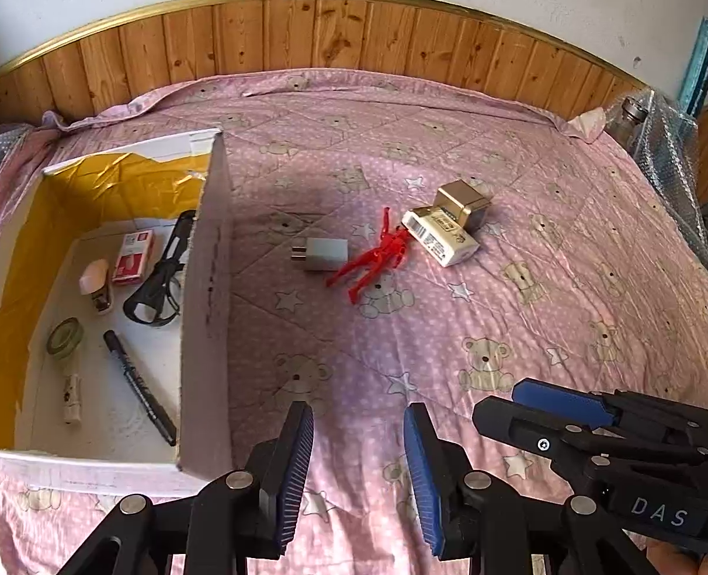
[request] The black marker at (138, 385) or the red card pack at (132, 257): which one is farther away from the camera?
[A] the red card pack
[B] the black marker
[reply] A
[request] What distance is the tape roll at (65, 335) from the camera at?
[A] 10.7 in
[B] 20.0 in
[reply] A
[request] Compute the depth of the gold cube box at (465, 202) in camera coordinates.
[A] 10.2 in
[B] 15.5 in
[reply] B
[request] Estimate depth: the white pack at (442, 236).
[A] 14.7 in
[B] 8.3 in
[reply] A
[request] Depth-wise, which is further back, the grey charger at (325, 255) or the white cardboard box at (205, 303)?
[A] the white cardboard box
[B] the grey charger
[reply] B
